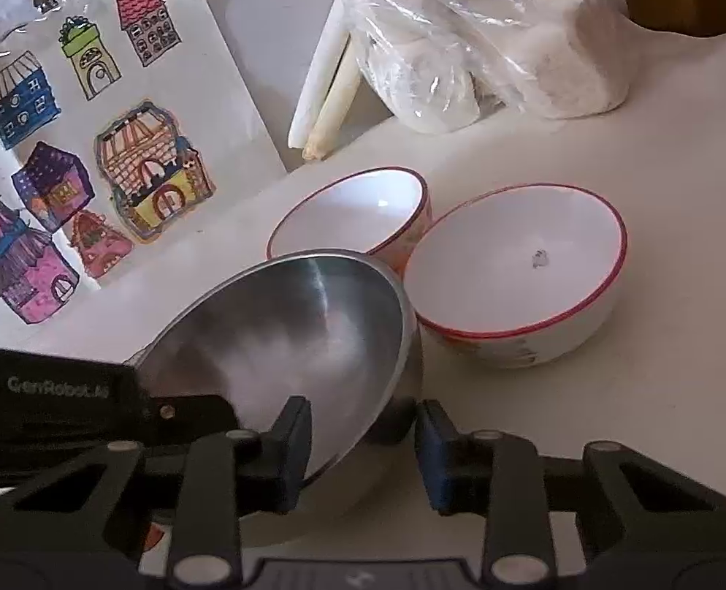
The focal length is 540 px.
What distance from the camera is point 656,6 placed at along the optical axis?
0.371 meters

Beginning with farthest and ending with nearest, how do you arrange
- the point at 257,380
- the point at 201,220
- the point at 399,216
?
the point at 201,220
the point at 399,216
the point at 257,380

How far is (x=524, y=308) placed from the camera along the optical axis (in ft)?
0.714

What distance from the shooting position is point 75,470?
7.4 cm

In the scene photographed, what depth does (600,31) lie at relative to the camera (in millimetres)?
281

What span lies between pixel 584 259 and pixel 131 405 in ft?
0.568

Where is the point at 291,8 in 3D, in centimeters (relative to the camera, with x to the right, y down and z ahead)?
(-5.7, -22.5, 38.2)

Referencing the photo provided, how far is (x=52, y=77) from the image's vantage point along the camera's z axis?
0.339 metres

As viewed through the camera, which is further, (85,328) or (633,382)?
(85,328)

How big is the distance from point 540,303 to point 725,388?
0.086 m

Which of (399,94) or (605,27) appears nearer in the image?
(605,27)

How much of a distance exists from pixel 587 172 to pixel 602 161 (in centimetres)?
1.4

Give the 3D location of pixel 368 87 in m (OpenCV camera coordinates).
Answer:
(0.004, -0.164, 0.407)

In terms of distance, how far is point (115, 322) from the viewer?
1.216ft

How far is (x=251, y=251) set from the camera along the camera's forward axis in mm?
360

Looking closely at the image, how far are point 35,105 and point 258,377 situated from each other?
32.1 centimetres

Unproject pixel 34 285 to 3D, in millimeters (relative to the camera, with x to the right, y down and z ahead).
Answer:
(-283, -6, 406)

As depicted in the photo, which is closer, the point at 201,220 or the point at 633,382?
the point at 633,382

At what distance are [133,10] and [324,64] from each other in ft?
0.519

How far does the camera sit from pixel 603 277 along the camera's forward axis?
0.599 ft

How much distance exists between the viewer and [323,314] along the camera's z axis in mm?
178

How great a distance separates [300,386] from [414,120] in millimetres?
262

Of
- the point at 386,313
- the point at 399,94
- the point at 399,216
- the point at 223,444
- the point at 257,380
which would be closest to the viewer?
the point at 223,444
